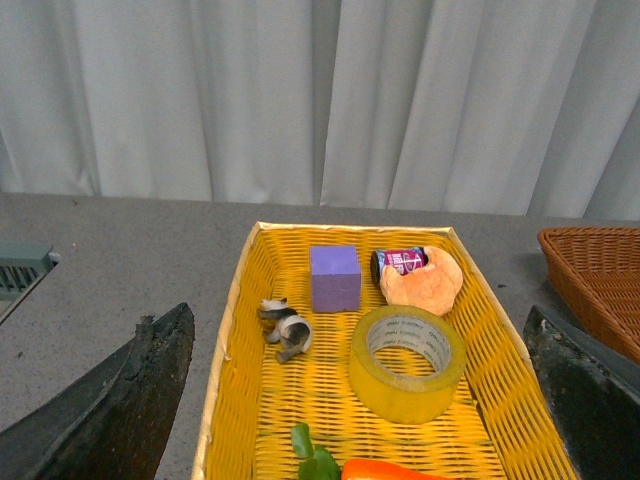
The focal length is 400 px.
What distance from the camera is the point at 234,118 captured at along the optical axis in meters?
0.650

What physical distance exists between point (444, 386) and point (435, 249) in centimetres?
18.5

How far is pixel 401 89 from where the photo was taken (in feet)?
2.025

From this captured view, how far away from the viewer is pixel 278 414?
1.208 feet

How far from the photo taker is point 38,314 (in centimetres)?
47.1

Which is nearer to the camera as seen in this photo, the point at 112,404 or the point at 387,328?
the point at 112,404

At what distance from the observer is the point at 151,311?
0.482m

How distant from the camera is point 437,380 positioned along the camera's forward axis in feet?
1.149

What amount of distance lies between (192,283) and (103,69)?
0.363 m

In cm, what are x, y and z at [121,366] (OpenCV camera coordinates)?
(-3.7, 2.2, 7.4)

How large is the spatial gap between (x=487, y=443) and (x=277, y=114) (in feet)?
1.694

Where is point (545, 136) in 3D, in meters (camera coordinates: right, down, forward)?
(0.376, -0.182, 0.659)

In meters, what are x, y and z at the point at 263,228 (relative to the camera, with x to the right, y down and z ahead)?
(-0.076, -0.024, 0.544)

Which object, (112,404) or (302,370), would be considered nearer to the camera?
(112,404)

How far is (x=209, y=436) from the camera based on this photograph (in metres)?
0.278

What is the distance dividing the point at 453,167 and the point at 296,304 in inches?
15.16

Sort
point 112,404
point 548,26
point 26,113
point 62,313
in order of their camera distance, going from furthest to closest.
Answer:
point 26,113
point 548,26
point 62,313
point 112,404

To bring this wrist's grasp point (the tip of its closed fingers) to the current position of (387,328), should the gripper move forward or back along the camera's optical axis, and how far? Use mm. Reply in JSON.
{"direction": "forward", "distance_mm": 320}

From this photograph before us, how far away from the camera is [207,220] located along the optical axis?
26.06 inches

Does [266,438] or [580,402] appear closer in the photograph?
[580,402]

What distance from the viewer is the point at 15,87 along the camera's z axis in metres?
0.610

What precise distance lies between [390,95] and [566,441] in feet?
1.990

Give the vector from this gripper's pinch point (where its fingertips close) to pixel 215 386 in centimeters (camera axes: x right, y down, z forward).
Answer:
(-9.2, 9.3, 21.2)

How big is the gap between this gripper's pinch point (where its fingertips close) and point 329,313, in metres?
0.389

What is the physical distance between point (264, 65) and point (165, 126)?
190 mm

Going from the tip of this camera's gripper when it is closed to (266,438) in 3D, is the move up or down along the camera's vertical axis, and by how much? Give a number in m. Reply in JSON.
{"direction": "down", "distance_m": 0.150}

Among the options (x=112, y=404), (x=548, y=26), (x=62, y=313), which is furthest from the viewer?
(x=548, y=26)
